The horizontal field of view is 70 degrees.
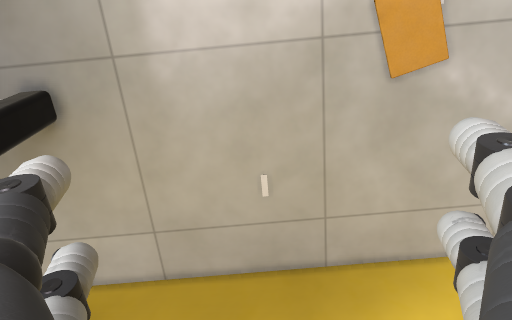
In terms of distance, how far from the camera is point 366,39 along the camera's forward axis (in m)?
1.036

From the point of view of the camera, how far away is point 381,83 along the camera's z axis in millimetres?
1087

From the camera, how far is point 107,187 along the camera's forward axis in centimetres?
120.9

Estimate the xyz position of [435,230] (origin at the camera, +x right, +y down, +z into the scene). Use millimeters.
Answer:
(638, 250, 1299)

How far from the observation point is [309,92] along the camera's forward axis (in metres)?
1.094

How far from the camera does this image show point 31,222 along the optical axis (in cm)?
9.0

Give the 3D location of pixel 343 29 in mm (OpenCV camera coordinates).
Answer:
(245, -366, 1025)

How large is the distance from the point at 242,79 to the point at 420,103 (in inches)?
21.48

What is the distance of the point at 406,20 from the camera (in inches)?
39.63

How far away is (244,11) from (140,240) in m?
0.841

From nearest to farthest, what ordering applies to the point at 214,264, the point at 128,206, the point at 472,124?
the point at 472,124 → the point at 128,206 → the point at 214,264

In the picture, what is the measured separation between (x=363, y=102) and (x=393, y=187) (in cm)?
32.2

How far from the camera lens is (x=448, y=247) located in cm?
12.9

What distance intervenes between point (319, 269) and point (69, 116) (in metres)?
0.989

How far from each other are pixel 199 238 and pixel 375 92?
763 mm

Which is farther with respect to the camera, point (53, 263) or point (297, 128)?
point (297, 128)

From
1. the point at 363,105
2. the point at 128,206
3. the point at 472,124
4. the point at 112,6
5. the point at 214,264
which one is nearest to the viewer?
the point at 472,124

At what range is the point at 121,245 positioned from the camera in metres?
1.302

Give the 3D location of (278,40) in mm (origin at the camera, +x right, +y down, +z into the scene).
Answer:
(64, -338, 1033)

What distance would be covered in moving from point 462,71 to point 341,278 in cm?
77.5

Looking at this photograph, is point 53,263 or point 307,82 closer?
point 53,263

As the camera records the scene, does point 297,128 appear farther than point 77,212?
No

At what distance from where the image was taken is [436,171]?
1.206m
